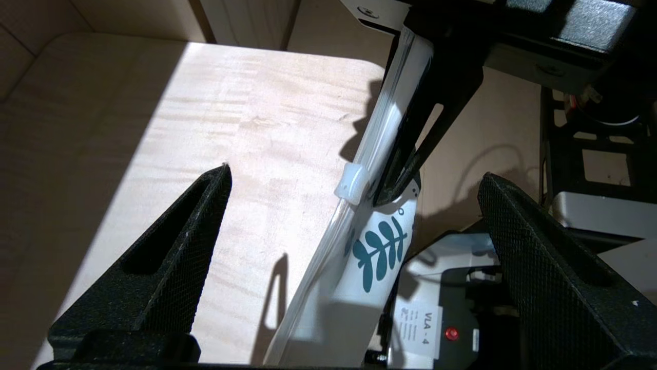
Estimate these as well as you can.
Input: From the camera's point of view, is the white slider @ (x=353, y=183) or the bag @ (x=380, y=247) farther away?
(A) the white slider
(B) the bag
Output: B
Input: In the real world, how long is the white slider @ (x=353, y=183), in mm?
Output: 13 mm
